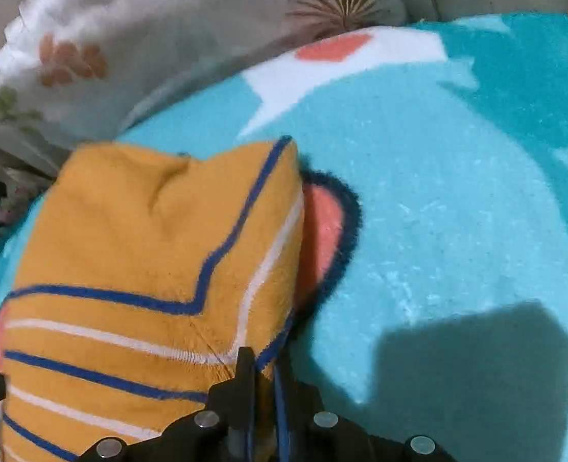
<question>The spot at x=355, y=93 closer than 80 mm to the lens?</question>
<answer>no</answer>
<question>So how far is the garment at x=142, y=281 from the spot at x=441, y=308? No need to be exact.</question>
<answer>about 136 mm</answer>
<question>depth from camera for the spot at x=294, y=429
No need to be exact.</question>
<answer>about 68 mm</answer>
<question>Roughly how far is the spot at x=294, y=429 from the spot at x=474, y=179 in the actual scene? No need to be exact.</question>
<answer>about 126 mm</answer>
